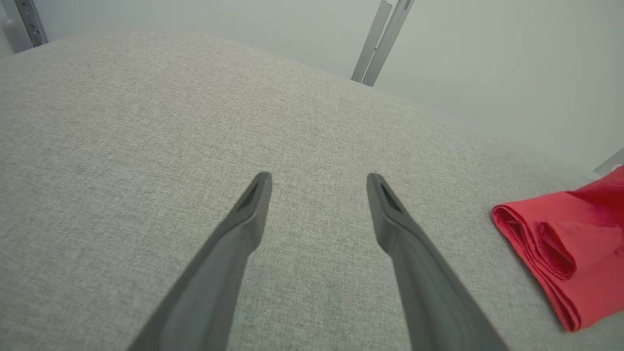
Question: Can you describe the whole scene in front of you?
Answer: I see a mostly bare, grey, textured surface with a pale wall or panel behind it. A folded piece of red fabric lies at the right edge, partly out of view. My two grey gripper fingers reach in from the bottom with nothing between them.

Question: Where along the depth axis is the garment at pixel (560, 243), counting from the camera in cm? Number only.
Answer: 18.7

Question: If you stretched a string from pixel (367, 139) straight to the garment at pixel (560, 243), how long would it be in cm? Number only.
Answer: 19.1

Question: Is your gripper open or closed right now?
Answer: My gripper is open, with a clear gap between its two fingers.

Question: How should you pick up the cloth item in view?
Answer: I should pinch a raised fold of the fabric gently between my fingers and lift slowly so it doesn't slip.

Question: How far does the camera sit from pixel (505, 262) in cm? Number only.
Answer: 19.6

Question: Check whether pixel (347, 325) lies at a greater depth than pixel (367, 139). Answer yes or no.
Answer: no

